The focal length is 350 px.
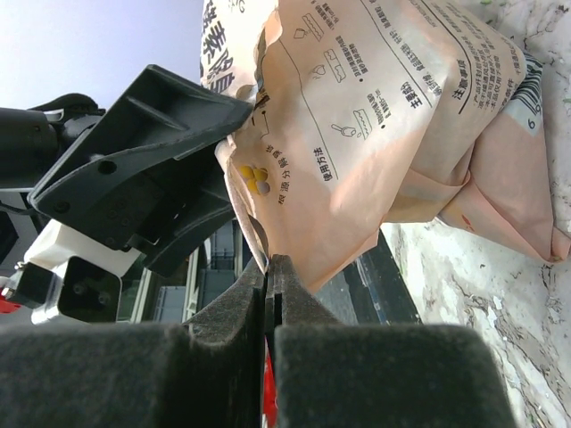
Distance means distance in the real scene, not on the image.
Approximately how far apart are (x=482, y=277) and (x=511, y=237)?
59 mm

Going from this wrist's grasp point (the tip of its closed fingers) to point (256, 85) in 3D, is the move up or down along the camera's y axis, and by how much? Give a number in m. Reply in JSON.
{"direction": "up", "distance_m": 0.083}

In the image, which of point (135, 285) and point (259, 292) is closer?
point (259, 292)

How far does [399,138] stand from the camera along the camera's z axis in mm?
150

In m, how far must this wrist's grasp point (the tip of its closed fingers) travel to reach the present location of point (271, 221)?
0.016

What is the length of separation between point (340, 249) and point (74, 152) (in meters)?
0.150

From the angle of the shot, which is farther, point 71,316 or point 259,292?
point 71,316

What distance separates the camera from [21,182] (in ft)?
0.796

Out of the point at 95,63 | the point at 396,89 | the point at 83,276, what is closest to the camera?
the point at 396,89

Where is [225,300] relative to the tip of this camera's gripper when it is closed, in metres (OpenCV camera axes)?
(-0.010, 0.004, -0.055)

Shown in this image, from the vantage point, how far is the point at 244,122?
172 mm

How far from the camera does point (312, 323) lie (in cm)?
7.8

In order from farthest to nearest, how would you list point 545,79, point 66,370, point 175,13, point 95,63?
point 95,63
point 175,13
point 545,79
point 66,370

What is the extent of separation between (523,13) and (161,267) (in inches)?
10.64

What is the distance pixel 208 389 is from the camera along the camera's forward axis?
4.2 cm

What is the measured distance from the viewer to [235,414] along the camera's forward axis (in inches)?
2.28

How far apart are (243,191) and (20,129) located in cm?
18.2

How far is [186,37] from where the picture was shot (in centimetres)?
69.2

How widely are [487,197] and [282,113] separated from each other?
11.4 centimetres

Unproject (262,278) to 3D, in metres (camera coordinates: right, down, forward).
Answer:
(-0.008, 0.020, 0.113)

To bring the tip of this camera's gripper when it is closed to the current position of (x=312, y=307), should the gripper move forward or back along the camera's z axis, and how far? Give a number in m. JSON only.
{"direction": "back", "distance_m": 0.061}

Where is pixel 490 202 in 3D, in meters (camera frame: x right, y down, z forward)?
(0.105, -0.007, 0.181)

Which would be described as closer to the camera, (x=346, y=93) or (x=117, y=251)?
(x=346, y=93)

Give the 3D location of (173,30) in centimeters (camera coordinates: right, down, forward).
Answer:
(-22.2, -36.1, 68.0)

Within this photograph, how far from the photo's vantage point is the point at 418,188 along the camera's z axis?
0.599 feet

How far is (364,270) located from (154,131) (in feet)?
1.016

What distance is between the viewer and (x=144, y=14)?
653mm
